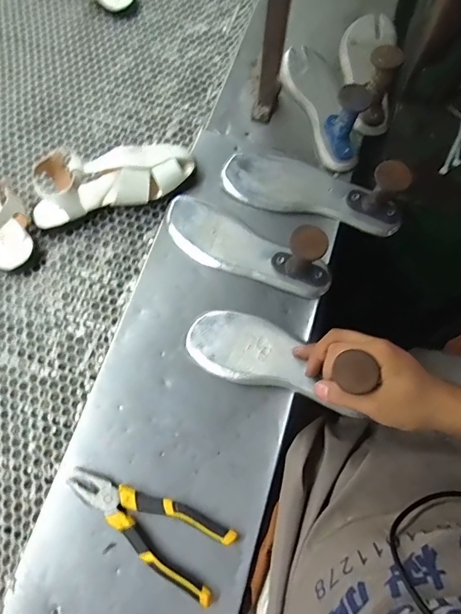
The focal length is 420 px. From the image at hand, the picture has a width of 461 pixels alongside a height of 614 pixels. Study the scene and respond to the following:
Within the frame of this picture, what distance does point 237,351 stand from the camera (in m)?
0.529

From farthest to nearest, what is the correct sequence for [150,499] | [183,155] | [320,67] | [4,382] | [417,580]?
1. [320,67]
2. [183,155]
3. [4,382]
4. [150,499]
5. [417,580]

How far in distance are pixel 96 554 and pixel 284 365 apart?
11.80 inches

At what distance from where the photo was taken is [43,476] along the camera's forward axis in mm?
511

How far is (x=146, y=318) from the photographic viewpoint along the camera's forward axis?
553mm

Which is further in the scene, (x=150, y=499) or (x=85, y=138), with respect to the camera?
(x=85, y=138)

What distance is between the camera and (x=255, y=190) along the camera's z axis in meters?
0.608

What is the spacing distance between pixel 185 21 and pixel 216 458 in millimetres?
773

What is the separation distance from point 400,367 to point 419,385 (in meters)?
0.025

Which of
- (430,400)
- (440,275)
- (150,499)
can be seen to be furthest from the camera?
(440,275)

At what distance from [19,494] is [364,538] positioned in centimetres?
40.1

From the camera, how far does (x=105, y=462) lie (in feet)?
1.622

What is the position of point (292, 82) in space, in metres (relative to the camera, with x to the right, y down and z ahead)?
(0.103, -0.369, 0.684)

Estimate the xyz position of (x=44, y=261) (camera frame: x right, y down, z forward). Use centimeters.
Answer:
(-27.4, -6.7, 61.3)

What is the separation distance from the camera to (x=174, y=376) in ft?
1.743

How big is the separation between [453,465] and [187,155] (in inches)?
21.07

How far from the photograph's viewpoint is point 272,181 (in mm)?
612

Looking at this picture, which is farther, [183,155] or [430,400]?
[183,155]

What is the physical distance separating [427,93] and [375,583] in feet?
2.210

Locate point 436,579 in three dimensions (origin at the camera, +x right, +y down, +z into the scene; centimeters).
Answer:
(16.1, 21.3, 32.5)

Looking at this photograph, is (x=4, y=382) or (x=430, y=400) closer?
(x=430, y=400)

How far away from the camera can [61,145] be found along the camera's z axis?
0.689 meters

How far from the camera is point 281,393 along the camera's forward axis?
515 mm
